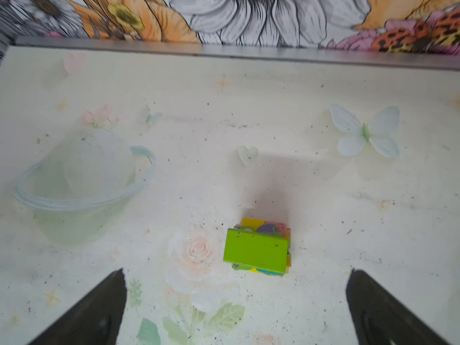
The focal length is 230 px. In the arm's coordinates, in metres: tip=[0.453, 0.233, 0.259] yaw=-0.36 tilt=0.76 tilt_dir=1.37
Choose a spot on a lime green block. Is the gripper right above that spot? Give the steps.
Lime green block: at (253, 249)
Where the gripper would land: (256, 249)
Error right in the picture: about -0.003 m
Error up in the picture: about -0.001 m
Picture right, in the arm's axes = (cos(yaw), sin(yaw)) = (cos(-0.36), sin(-0.36)) = (0.936, -0.352)
Picture up, in the arm's axes = (-sin(yaw), cos(yaw)) = (0.352, 0.936)
Move = error right * picture right + error up * picture up = -0.003 * (0.936, -0.352) + (-0.001) * (0.352, 0.936) = (-0.003, 0.000) m
Target = tip + move = (0.453, 0.233) + (-0.003, 0.000) = (0.450, 0.233) m
Distance to move = sqrt((-0.003)^2 + 0.000^2) = 0.003 m
Lined up (within 0.02 m)? 0.003 < 0.02, so yes
